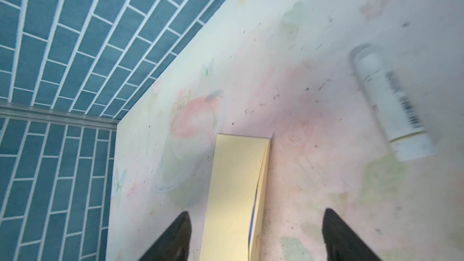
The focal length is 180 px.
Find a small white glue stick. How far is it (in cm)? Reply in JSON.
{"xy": [393, 103], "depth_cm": 14.9}
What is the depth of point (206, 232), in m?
0.29
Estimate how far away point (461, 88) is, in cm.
14.4
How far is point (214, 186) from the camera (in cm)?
29.7
